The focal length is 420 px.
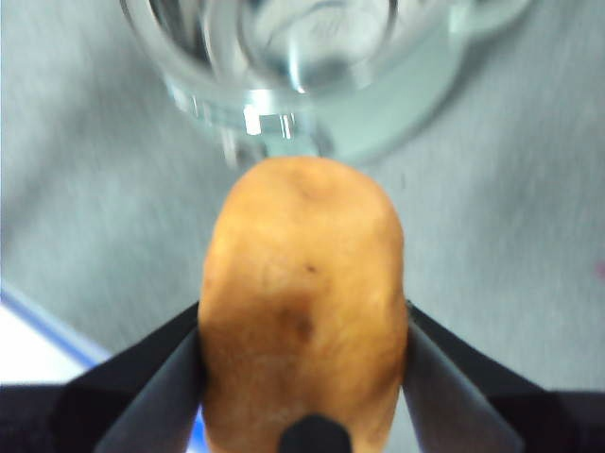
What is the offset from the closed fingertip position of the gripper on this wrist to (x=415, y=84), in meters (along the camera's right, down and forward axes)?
(0.070, -0.120, 0.150)

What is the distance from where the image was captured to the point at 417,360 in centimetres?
10.7

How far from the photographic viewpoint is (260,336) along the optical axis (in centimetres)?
8.8

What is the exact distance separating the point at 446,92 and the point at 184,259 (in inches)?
10.79

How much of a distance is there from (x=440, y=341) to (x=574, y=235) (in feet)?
0.914

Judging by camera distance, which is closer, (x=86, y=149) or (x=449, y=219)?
(x=449, y=219)

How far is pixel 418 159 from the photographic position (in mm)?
359

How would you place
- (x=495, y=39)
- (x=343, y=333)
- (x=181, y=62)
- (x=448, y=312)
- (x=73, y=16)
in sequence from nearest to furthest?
(x=343, y=333) → (x=181, y=62) → (x=448, y=312) → (x=495, y=39) → (x=73, y=16)

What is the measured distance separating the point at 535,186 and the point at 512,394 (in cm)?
29.7

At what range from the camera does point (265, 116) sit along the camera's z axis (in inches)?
9.99

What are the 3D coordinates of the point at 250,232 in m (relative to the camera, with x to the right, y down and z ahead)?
(-0.013, 0.002, 0.091)

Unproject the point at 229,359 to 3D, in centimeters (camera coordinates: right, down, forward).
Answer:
(-1.7, 2.9, 9.2)

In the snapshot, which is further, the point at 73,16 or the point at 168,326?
the point at 73,16

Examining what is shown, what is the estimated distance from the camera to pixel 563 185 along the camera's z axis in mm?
330

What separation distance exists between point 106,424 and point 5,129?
51.5cm

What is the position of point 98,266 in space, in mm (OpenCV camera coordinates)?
(-204, 40, 413)

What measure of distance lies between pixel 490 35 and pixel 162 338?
1.213 feet

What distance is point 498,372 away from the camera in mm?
90

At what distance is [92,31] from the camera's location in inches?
17.95

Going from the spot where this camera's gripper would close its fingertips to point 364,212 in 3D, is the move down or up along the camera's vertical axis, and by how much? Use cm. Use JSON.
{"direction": "up", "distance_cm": 2.9}

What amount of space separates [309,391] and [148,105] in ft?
1.333

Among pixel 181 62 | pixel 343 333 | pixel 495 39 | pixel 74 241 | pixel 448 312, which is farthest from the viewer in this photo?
pixel 74 241

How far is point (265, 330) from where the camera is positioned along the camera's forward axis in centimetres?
8.7

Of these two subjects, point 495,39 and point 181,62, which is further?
point 495,39

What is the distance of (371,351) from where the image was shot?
0.297 feet

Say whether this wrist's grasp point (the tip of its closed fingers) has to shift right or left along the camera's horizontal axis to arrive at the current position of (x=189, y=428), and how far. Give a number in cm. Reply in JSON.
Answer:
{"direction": "left", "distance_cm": 3.0}

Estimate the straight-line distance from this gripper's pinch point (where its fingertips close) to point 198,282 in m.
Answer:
0.274
